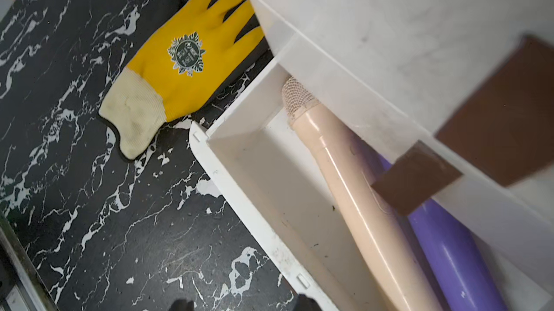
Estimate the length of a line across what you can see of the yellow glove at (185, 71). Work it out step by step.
Real span: about 9.1 cm
Edges: (150, 37), (211, 97)
Span in the image = sqrt((211 - 150)^2 + (97 - 37)^2) = 86 px
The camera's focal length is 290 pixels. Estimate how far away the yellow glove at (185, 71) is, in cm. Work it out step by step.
Distance from the camera = focal length * real span / span in the image = 290 * 9.1 / 86 = 30.7 cm
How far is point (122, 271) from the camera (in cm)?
31.4
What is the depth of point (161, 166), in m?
0.325
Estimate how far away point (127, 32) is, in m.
0.378
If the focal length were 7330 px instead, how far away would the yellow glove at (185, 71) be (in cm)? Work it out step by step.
Distance from the camera = focal length * real span / span in the image = 7330 * 9.1 / 86 = 775.6 cm
